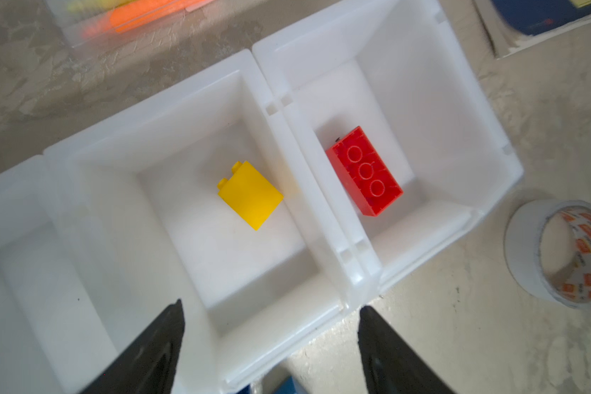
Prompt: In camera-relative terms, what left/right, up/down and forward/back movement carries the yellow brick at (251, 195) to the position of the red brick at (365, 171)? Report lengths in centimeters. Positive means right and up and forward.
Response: [9.4, 1.8, 2.4]

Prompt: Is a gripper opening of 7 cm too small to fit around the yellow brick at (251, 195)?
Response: no

